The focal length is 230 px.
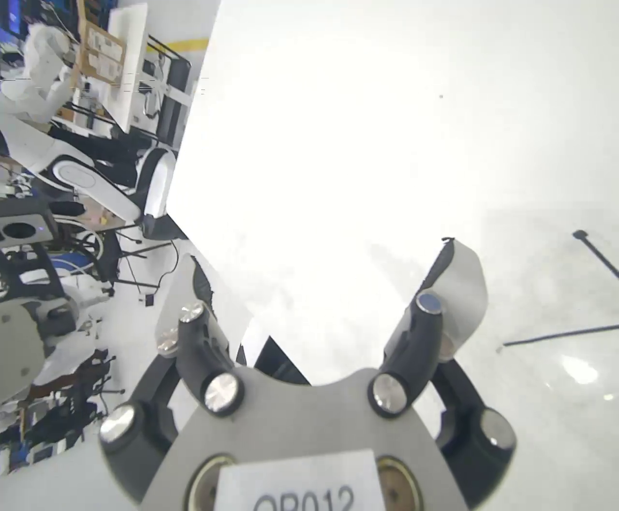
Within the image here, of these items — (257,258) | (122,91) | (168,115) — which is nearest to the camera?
(257,258)

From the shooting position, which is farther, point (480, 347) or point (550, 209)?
point (480, 347)

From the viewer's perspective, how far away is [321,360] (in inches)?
11.31

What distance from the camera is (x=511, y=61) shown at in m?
0.18

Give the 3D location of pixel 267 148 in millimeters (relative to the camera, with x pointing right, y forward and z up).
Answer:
(-75, 361, 162)

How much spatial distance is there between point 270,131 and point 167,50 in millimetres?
2542

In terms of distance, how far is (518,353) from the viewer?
0.18m

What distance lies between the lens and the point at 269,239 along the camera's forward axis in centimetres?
35.2

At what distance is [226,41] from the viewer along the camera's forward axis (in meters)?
0.45

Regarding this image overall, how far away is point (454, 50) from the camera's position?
0.21 metres

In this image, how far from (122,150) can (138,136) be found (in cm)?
22.8

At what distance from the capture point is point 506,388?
17.9 centimetres

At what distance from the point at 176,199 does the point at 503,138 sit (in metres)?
0.65

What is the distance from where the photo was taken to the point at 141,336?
2914 mm

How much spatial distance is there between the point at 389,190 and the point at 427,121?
0.07 metres

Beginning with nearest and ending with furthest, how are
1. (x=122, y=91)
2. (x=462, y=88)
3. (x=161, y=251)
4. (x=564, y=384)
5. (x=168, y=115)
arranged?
1. (x=564, y=384)
2. (x=462, y=88)
3. (x=122, y=91)
4. (x=168, y=115)
5. (x=161, y=251)

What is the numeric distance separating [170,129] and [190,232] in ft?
7.38

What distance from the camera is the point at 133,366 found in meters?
3.16

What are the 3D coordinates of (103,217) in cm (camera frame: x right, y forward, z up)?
(-229.6, 233.6, 31.3)

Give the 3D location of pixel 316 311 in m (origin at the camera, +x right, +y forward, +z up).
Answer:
(0.006, 0.293, -0.088)

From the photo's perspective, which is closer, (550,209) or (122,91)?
(550,209)

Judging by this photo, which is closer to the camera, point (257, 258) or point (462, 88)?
point (462, 88)

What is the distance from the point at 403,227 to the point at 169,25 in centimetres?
341.2
